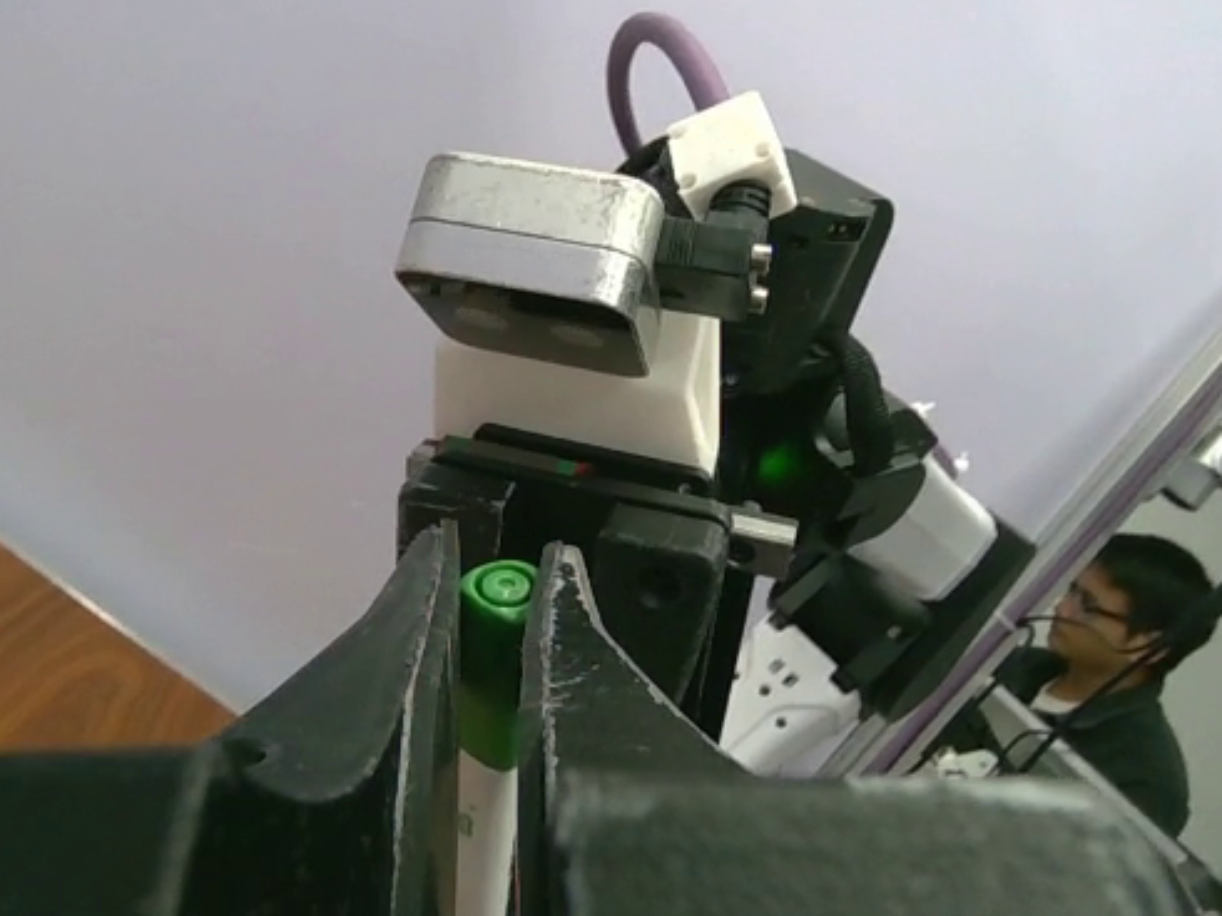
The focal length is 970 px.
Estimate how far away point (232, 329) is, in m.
0.749
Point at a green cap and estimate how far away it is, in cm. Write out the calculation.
Position in the image: (499, 591)
Opposite edges: (494, 767), (499, 561)
Span in the image = √((499 − 494)² + (767 − 561)²) = 206 px
True span ≈ 2.9 cm
Depth = focal length × true span / span in the image = 970 × 2.9 / 206 = 13.7 cm
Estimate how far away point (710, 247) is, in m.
0.159
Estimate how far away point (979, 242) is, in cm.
73.0
